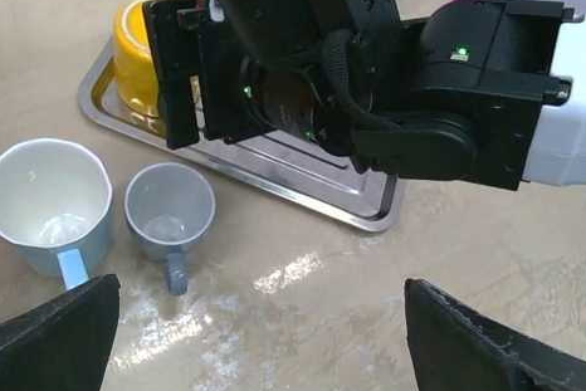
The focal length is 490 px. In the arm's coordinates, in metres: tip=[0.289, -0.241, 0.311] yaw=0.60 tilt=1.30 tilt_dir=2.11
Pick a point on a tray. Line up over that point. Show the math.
Tray: at (281, 165)
Where the gripper would land: (190, 388)
Gap right in the picture ≈ 0.074 m
Gap up in the picture ≈ 0.222 m
Picture right, in the arm's axes = (cos(yaw), sin(yaw)) = (cos(0.60), sin(0.60)) = (0.825, 0.565)
Picture up, in the arm's axes = (-sin(yaw), cos(yaw)) = (-0.565, 0.825)
Move = gap right * picture right + gap up * picture up = 0.074 * (0.825, 0.565) + 0.222 * (-0.565, 0.825) = (-0.064, 0.225) m
New position = tip + move = (0.289, -0.241) + (-0.064, 0.225) = (0.225, -0.016) m
Length of the move = sqrt((-0.064)^2 + 0.225^2) = 0.234 m
Lined up before the move (within 0.02 m)? 0.234 >= 0.02, so no
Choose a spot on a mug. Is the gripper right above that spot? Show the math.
Mug: at (45, 191)
Where the gripper would land: (190, 388)
Gap right in the picture ≈ -0.125 m
Gap up in the picture ≈ 0.130 m
Picture right, in the arm's axes = (cos(yaw), sin(yaw)) = (cos(0.60), sin(0.60)) = (0.825, 0.565)
Picture up, in the arm's axes = (-sin(yaw), cos(yaw)) = (-0.565, 0.825)
Move = gap right * picture right + gap up * picture up = -0.125 * (0.825, 0.565) + 0.130 * (-0.565, 0.825) = (-0.177, 0.037) m
New position = tip + move = (0.289, -0.241) + (-0.177, 0.037) = (0.112, -0.204) m
Length of the move = sqrt((-0.177)^2 + 0.037^2) = 0.181 m
Lined up (within 0.02 m)? 0.181 >= 0.02, so no
